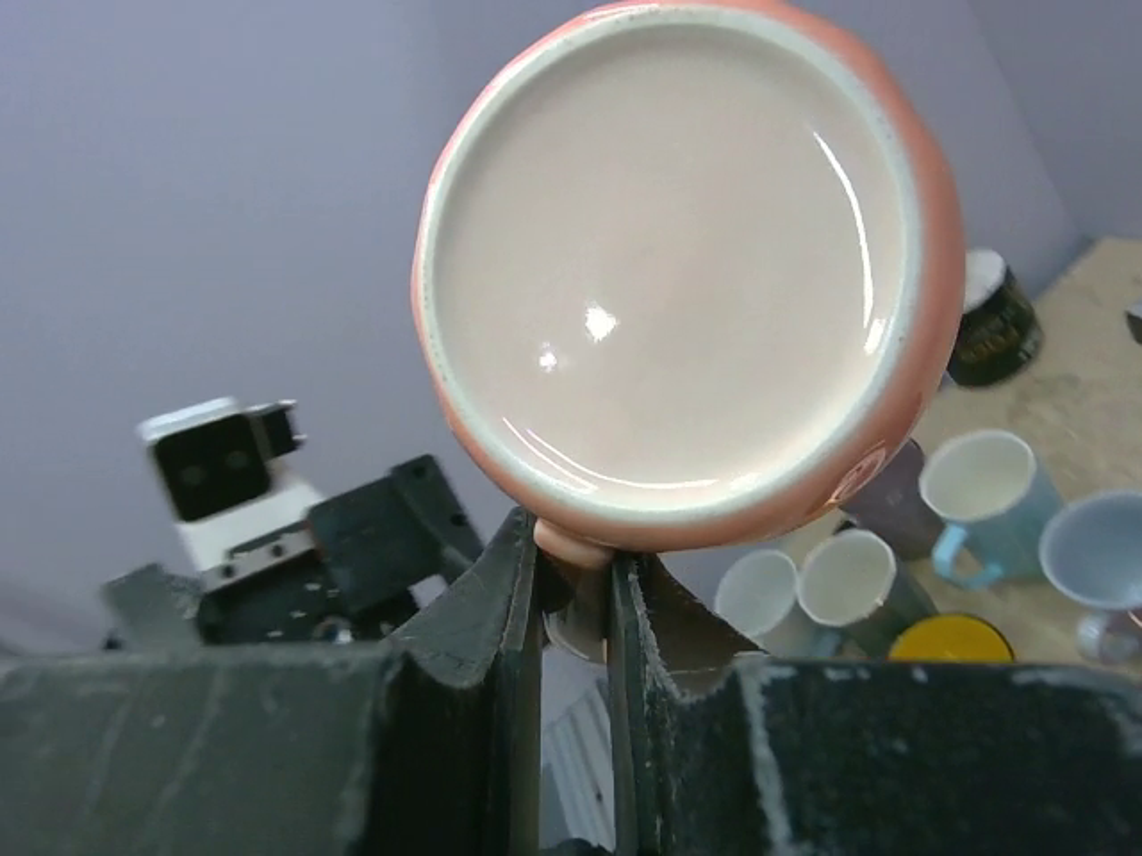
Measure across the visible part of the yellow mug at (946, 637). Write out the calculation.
True size ≈ 7.0 cm
Opposite edges: (900, 636), (1005, 639)
Size in the image = √((1005 − 900)² + (639 − 636)²) = 105 px
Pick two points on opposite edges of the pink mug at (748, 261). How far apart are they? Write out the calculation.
True size ≈ 7.5 cm
Opposite edges: (416, 317), (960, 226)
Size in the image = √((960 − 416)² + (317 − 226)²) = 552 px
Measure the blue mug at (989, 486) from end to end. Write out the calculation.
True size ≈ 11.7 cm
Opposite edges: (980, 432), (1005, 578)
Size in the image = √((1005 − 980)² + (578 − 432)²) = 148 px
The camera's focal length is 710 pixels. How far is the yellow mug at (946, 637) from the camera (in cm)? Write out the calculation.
Depth = focal length × true size ÷ size in the image = 710 × 7.0 ÷ 105 = 47.3 cm
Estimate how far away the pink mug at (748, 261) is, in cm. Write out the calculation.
Depth = focal length × true size ÷ size in the image = 710 × 7.5 ÷ 552 = 9.6 cm
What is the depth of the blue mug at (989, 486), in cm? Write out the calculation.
Depth = focal length × true size ÷ size in the image = 710 × 11.7 ÷ 148 = 56.1 cm
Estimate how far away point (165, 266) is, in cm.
57.8
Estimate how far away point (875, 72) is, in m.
0.086
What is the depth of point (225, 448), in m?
0.291
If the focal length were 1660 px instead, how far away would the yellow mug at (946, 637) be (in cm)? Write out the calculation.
Depth = focal length × true size ÷ size in the image = 1660 × 7.0 ÷ 105 = 110.7 cm
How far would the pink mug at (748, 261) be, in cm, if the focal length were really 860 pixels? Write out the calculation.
Depth = focal length × true size ÷ size in the image = 860 × 7.5 ÷ 552 = 11.7 cm
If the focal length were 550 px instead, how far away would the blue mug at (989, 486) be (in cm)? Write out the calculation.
Depth = focal length × true size ÷ size in the image = 550 × 11.7 ÷ 148 = 43.5 cm
